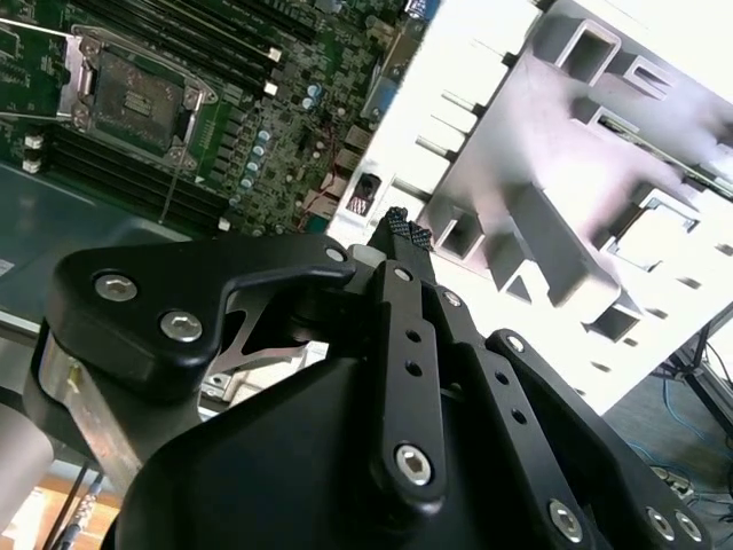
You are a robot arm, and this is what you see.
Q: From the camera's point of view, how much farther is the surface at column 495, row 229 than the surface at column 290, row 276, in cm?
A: Roughly 28.9 centimeters
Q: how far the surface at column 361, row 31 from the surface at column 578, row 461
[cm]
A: Roughly 29.1 centimeters
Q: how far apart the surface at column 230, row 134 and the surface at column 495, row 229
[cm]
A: Roughly 22.7 centimeters
